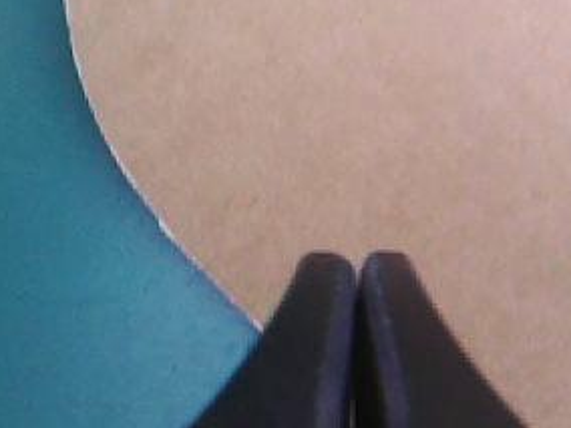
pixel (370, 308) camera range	10 cm
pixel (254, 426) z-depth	8 cm
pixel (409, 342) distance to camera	10 cm
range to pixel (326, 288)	11 cm
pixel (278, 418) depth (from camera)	9 cm
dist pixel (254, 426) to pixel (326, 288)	3 cm
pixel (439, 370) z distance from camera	9 cm
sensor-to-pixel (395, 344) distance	10 cm
